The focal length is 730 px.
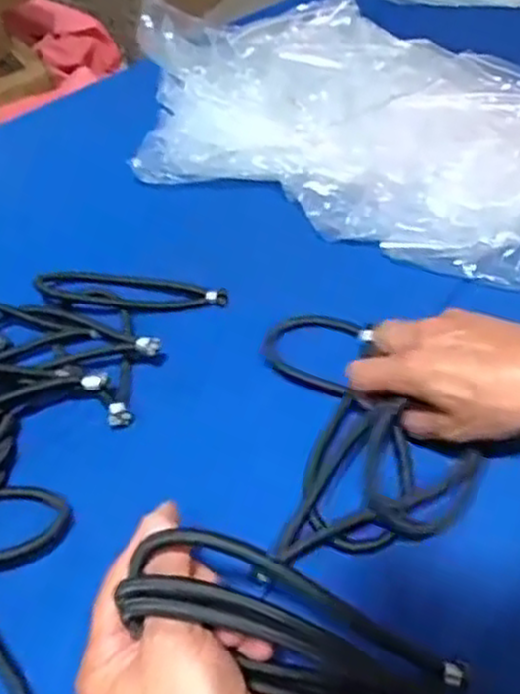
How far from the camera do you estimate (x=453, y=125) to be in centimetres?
71.7

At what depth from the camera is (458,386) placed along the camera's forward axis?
0.421 metres

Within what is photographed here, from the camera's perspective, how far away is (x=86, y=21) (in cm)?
190.8

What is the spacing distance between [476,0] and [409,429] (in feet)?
3.008

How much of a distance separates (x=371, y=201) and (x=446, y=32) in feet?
2.109

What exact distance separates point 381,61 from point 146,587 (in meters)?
0.665

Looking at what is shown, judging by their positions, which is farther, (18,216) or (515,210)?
(18,216)

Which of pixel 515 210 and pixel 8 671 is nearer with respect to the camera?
pixel 8 671

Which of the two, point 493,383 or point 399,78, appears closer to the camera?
point 493,383

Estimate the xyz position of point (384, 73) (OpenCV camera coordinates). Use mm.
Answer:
(138, -304, 787)

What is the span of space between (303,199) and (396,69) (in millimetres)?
217

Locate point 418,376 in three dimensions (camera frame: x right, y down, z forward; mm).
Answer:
(95, 17, 435)

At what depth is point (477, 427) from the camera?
431mm

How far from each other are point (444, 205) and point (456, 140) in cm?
9.3

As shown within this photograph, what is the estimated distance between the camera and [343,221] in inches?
25.99

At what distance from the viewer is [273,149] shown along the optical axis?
74.5 centimetres

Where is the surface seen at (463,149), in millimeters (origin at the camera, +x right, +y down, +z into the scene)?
(198, -193, 692)

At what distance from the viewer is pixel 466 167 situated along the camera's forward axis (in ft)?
2.211

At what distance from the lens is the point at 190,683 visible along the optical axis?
0.316 meters

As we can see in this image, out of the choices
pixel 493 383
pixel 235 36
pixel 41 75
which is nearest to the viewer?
pixel 493 383

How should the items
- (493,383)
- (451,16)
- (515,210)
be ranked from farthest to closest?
1. (451,16)
2. (515,210)
3. (493,383)

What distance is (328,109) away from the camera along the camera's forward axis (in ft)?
2.456

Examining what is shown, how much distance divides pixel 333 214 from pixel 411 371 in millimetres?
282
